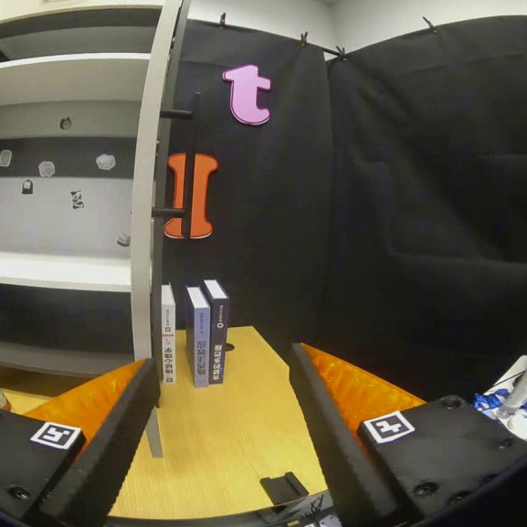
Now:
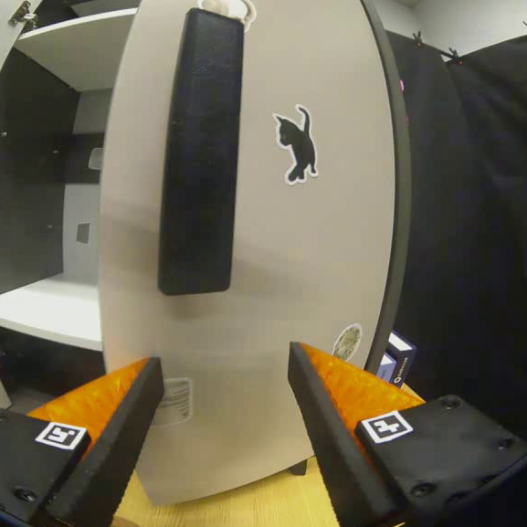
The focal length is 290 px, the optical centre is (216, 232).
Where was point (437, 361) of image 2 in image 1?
[310, 325]
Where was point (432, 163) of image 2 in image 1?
[289, 151]
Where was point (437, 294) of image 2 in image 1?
[298, 264]
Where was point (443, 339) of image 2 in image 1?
[312, 304]
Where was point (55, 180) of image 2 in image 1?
out of view
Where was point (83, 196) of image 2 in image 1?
out of view
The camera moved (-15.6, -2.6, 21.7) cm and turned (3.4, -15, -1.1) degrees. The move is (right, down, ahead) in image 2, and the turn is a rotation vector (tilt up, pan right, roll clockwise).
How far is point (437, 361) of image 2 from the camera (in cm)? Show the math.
Same point in image 1: (310, 325)
Lens distortion: too large to triangulate
Estimated depth ≈ 75.2 cm
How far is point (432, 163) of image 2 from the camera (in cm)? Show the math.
Same point in image 1: (289, 151)
Lens distortion: too large to triangulate
Estimated depth ≈ 72.7 cm
